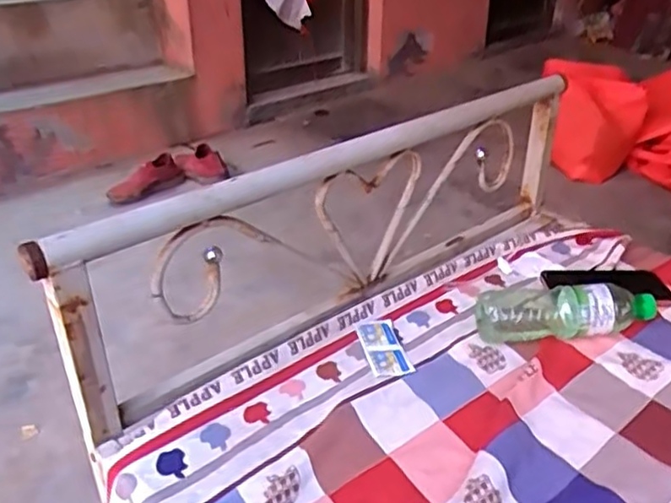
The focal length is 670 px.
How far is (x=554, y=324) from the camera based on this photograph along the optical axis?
772 mm

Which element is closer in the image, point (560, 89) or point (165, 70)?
point (560, 89)

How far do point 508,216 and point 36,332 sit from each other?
91.0 centimetres

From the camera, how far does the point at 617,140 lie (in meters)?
1.985

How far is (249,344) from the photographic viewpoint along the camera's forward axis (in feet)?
2.455

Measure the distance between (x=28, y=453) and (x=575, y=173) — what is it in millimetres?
1585

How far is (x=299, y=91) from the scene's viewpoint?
7.640ft

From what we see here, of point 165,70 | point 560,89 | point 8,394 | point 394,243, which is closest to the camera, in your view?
point 394,243

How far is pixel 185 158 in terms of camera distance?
1.790m

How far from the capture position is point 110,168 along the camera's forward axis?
1.764 metres

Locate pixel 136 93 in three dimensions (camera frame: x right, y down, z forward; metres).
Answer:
(-0.569, -0.453, 1.944)

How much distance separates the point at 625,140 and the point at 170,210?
1736 millimetres

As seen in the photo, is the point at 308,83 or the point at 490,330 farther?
the point at 308,83

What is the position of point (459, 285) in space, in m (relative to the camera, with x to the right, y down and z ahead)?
(0.168, 0.046, 0.895)

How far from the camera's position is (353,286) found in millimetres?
854

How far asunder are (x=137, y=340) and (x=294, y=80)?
1281 millimetres

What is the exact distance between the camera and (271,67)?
91.11 inches

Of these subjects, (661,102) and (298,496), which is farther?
(661,102)

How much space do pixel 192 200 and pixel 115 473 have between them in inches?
10.39

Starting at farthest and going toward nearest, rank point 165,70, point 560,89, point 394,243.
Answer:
1. point 165,70
2. point 560,89
3. point 394,243

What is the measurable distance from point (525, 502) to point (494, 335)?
0.752 feet

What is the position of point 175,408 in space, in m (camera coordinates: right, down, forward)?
(-0.159, 0.156, 0.671)

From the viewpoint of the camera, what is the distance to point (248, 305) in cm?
147.2
